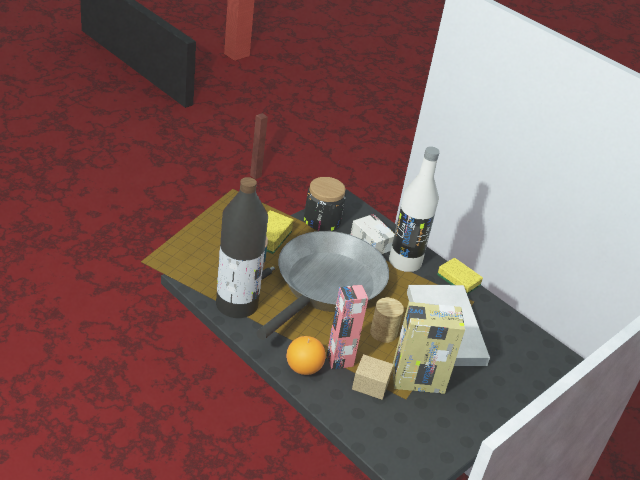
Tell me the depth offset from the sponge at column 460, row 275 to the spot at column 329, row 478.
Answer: around 0.6 m
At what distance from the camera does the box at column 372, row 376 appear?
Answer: around 1.7 m
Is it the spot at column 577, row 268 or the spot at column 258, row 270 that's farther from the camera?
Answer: the spot at column 577, row 268
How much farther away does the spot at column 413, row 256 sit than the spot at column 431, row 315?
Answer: around 0.3 m
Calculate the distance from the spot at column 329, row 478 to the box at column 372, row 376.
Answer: around 1.0 m
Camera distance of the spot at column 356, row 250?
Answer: around 2.0 m
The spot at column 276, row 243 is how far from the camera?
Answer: around 2.0 m
